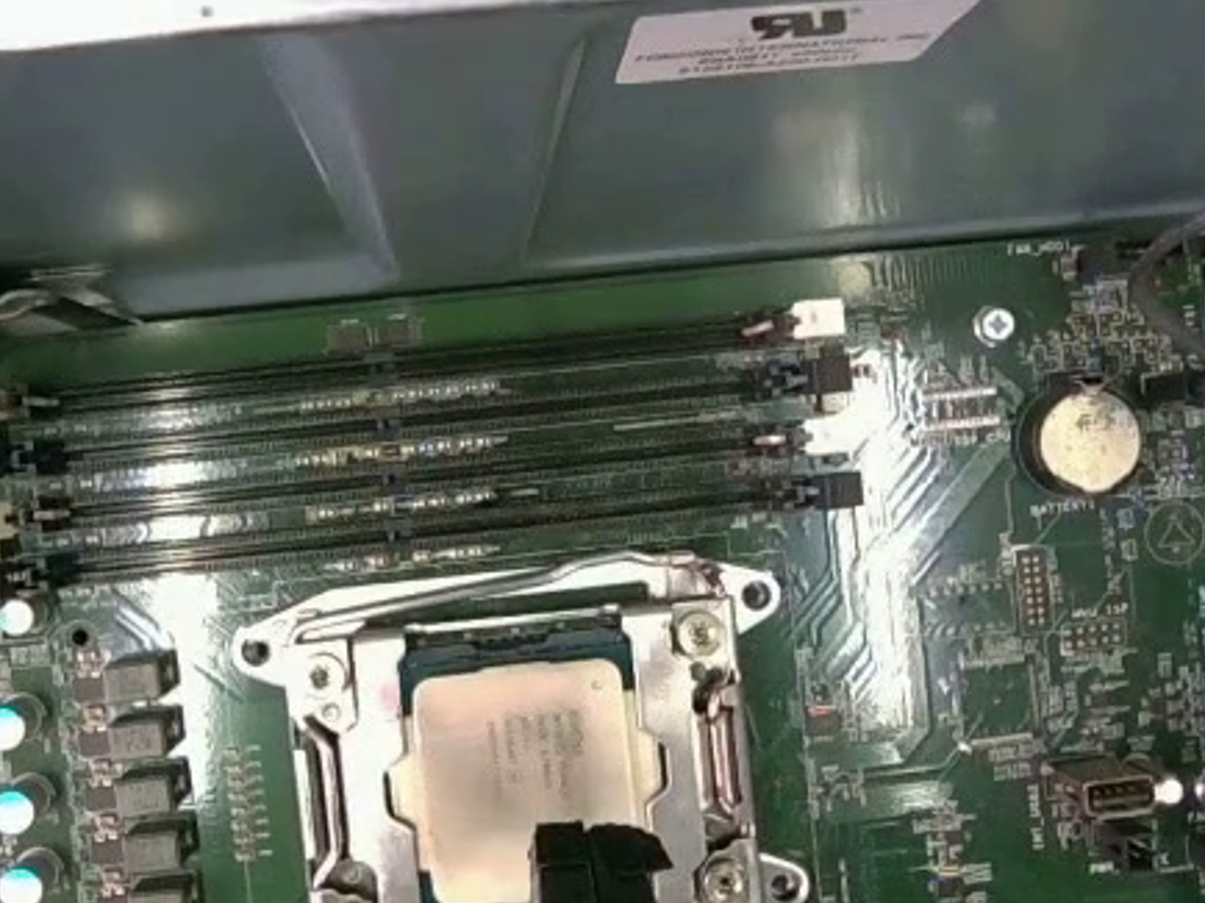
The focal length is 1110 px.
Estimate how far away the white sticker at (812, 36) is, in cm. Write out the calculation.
Actual span: about 2.9 cm
Endpoints: (626, 51), (950, 25)
Span in pixels = sqrt((950 - 626)^2 + (51 - 25)^2) = 325 px
Depth = focal length * actual span / span in pixels = 1110 * 2.9 / 325 = 9.9 cm
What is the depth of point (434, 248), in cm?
17.3
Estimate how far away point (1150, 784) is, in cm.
20.0
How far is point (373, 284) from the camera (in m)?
0.20
